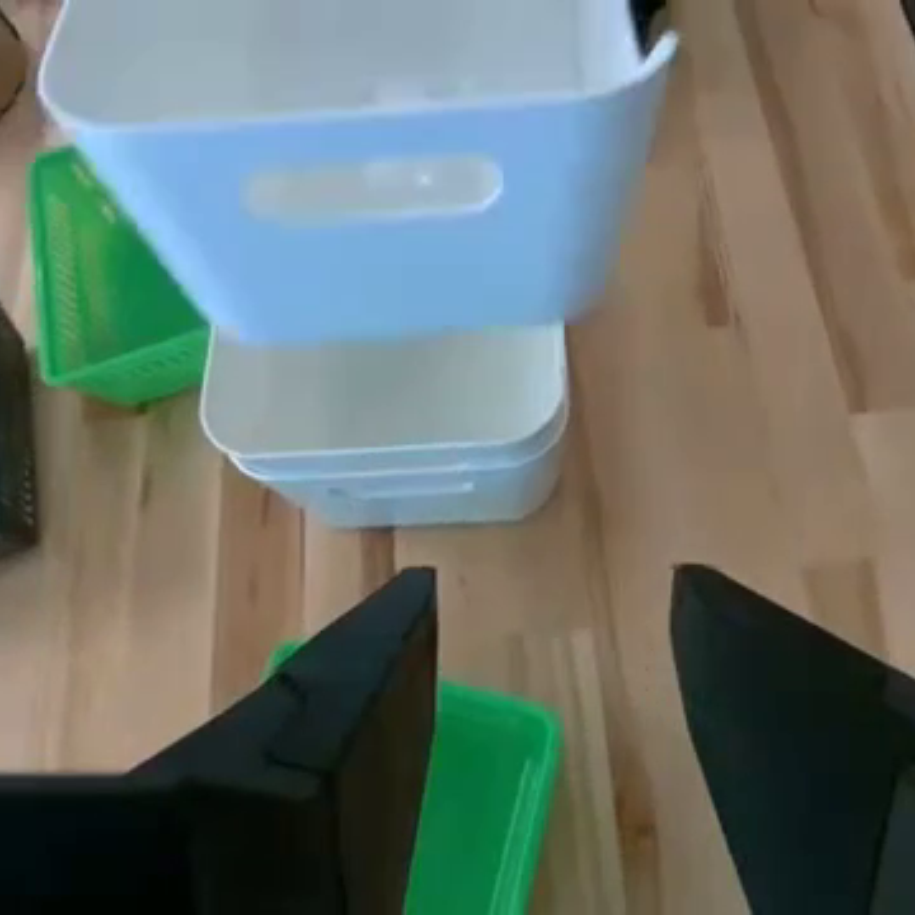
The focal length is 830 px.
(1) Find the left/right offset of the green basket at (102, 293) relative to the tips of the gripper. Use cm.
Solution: Looks like 23.0 cm left.
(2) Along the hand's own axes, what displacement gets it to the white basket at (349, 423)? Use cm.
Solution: Go 8.1 cm left, 6.5 cm down and 29.5 cm forward.
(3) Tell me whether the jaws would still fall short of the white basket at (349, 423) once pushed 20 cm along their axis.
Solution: Yes
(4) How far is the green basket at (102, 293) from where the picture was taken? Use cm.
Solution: Maybe 46.4 cm.
